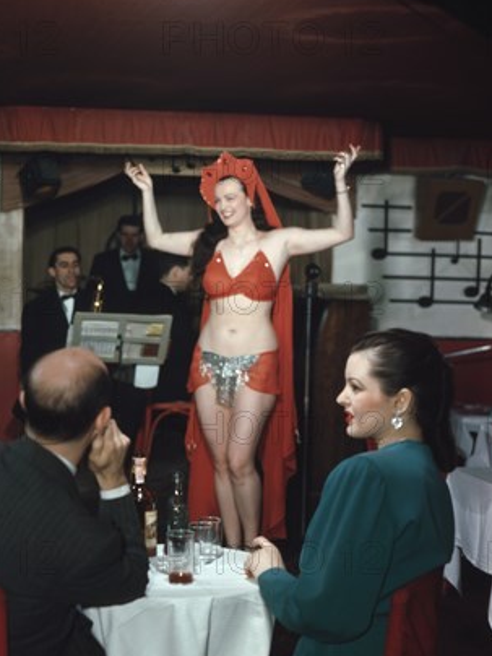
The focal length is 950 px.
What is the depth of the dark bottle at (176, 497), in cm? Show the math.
Edges: (177, 470), (177, 529)
Physical size ≈ 15.3 cm
Size in pixels = 529 - 470 = 59 px
Distance = focal length · physical size / size in pixels = 950 · 15.3 / 59 = 246.4 cm
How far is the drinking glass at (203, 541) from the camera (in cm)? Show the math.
Edges: (203, 519), (210, 563)
Physical size ≈ 10.9 cm
Size in pixels = √((210 - 203)² + (563 - 519)²) = 45 px
Distance = focal length · physical size / size in pixels = 950 · 10.9 / 45 = 230.1 cm
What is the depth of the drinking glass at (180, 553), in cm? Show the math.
Edges: (179, 528), (181, 584)
Physical size ≈ 12.9 cm
Size in pixels = √((181 - 179)² + (584 - 528)²) = 56 px
Distance = focal length · physical size / size in pixels = 950 · 12.9 / 56 = 218.8 cm
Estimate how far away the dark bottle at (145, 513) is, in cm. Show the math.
Edges: (134, 456), (155, 555)
Physical size ≈ 25.8 cm
Size in pixels = √((155 - 134)² + (555 - 456)²) = 101 px
Distance = focal length · physical size / size in pixels = 950 · 25.8 / 101 = 242.7 cm
